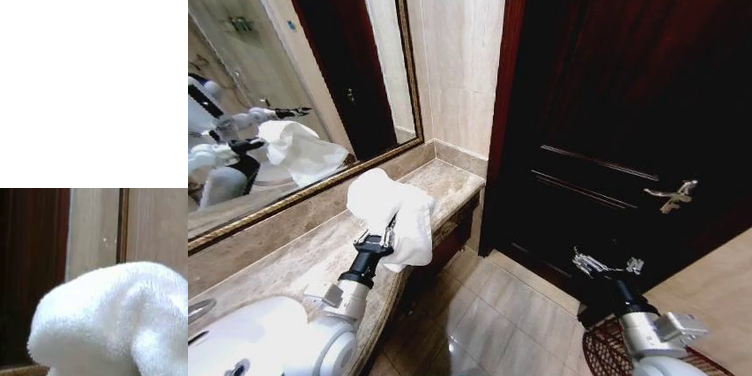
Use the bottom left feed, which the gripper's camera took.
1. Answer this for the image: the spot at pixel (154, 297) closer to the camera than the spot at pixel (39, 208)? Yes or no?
Yes.
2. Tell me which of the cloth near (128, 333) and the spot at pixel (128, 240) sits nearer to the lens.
The cloth near (128, 333).
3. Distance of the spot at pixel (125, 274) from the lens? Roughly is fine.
Approximately 0.21 metres.
